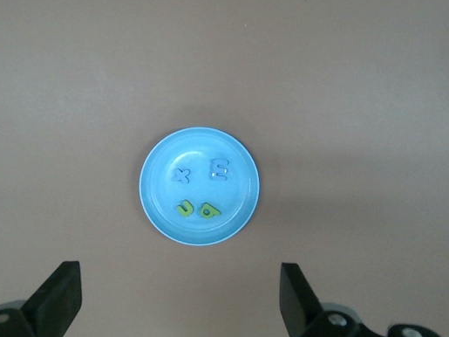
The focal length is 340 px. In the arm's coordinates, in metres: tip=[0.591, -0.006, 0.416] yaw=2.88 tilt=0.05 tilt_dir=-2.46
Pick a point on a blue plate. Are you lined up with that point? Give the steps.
Blue plate: pixel (200, 175)
Where the gripper would land: (188, 179)
Gap right in the image ≈ 0.020 m
Gap up in the image ≈ 0.005 m
Image right, in the arm's axes = (cos(yaw), sin(yaw)) = (cos(2.88), sin(2.88)) = (-0.966, 0.259)
Image up, in the arm's axes = (-sin(yaw), cos(yaw)) = (-0.259, -0.966)
Move = gap right × image right + gap up × image up = 0.020 × (-0.966, 0.259) + 0.005 × (-0.259, -0.966) = (-0.021, 0.000) m
New position = tip + move = (0.591, -0.006) + (-0.021, 0.000) = (0.570, -0.006) m
Length of the move = √((-0.021)² + 0.000²) = 0.021 m
Lined up (within 0.02 m)? 0.021 ≥ 0.02, so no
